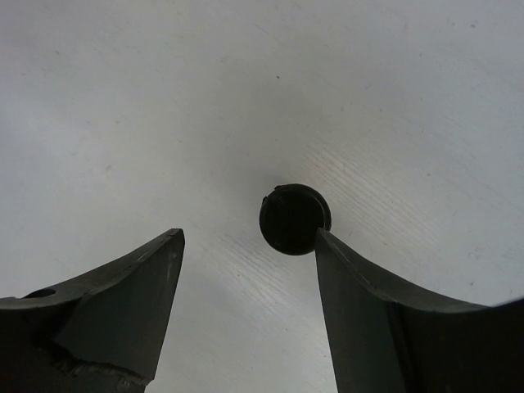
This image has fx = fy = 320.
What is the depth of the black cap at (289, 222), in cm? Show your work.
True span ≈ 4.0 cm
Edges: (270, 246), (316, 191)
Span in pixels = √((316 − 270)² + (246 − 191)²) = 72 px
Distance = focal length × true span / span in pixels = 320 × 4.0 / 72 = 17.8 cm
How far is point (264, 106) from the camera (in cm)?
28.6
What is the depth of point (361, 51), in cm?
27.2
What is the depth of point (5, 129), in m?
0.33
